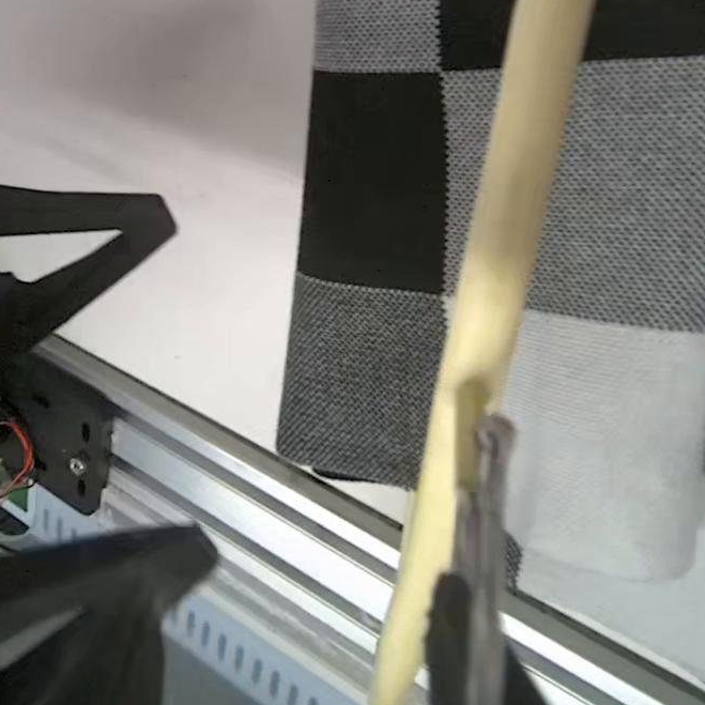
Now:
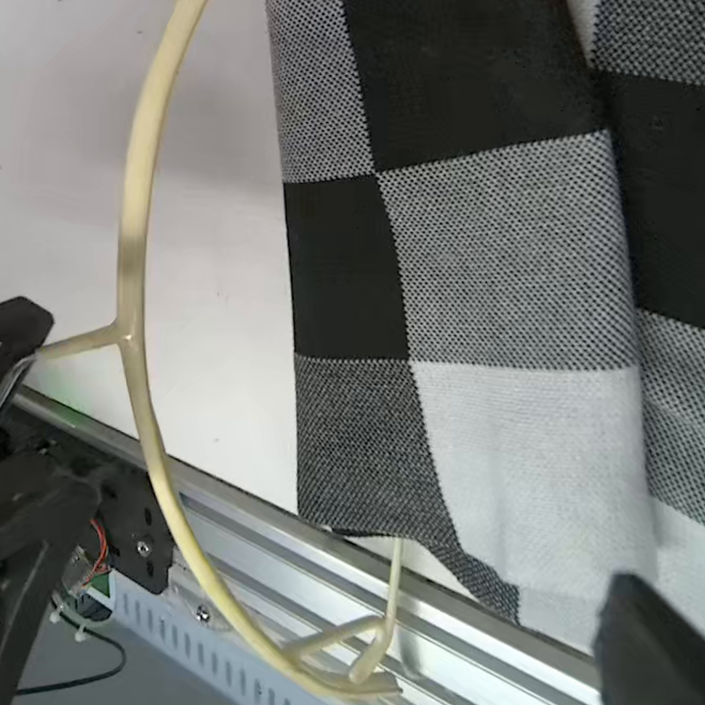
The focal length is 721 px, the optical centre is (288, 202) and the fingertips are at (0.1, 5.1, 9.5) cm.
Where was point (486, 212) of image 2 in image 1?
[571, 135]
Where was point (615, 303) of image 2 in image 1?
out of view
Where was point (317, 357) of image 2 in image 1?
[325, 280]
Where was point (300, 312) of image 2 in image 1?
[310, 227]
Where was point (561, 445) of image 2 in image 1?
[623, 410]
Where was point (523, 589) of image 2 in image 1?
[534, 555]
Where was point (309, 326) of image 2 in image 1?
[321, 244]
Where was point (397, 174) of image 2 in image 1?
[467, 77]
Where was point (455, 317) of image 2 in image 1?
[509, 252]
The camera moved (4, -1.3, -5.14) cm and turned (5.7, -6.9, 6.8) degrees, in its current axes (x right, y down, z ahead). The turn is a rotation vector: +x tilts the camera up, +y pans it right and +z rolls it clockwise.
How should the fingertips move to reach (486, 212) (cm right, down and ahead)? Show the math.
Match in image 1: (571, 135)
Lens distortion: small
Without the rotation = (571, 135) rotated by (-5.7, 6.9, -6.8) degrees = (668, 165)
Disparity in x = 668 − 486 = 182 px
Pixels from centre = 668 − 288 = 380 px
Depth = (focal length × move right − pixels from centre × move ahead) / disparity = (721 × 4 − 380 × (-5.14)) / 182 = (2884 − (-1953.2)) / 182 = 4837.2 / 182 = 26.6 cm
Right of the camera = (x − centre x) × depth / focal length = (486 − 288) × 26.6 / 721 = 7.3 cm
Down from the camera = (y − centre y) × depth / focal length = (212 − 202) × 26.6 / 721 = 0.4 cm
From the fingertips = (right, down, depth) − fingertips = (7.3, 0.4, 26.6) − (0.1, 5.1, 9.5) = (7.2, -4.7, 17.1) cm
Between the fingers? no
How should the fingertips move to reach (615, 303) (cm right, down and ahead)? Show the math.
Match in image 1: out of view, so can't triangulate
Depth by eye ≈ 23.9 cm
Right of the camera ≈ 10.9 cm
Down from the camera ≈ 3.1 cm
From the fingertips = (right, down, depth) − fingertips = (10.9, 3.1, 23.9) − (0.1, 5.1, 9.5) = (10.8, -2.0, 14.4) cm
Between the fingers? no
